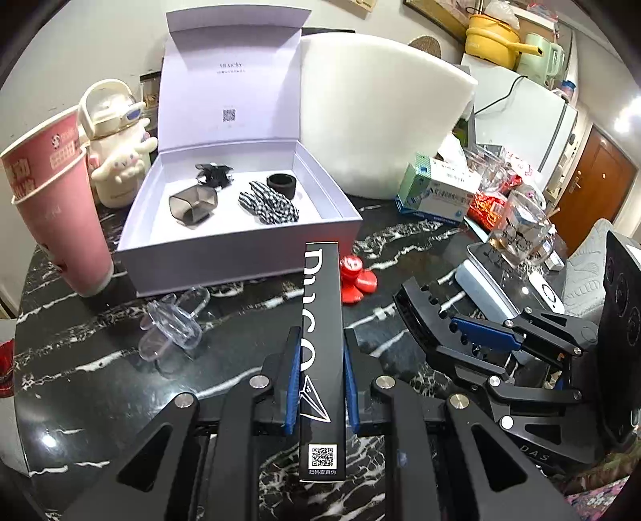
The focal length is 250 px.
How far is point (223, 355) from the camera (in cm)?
17.3
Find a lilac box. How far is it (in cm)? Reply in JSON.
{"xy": [230, 85], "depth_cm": 27.4}
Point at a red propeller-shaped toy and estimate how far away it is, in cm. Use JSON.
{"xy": [357, 281], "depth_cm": 23.7}
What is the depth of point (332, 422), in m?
0.084
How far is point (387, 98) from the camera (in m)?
0.260
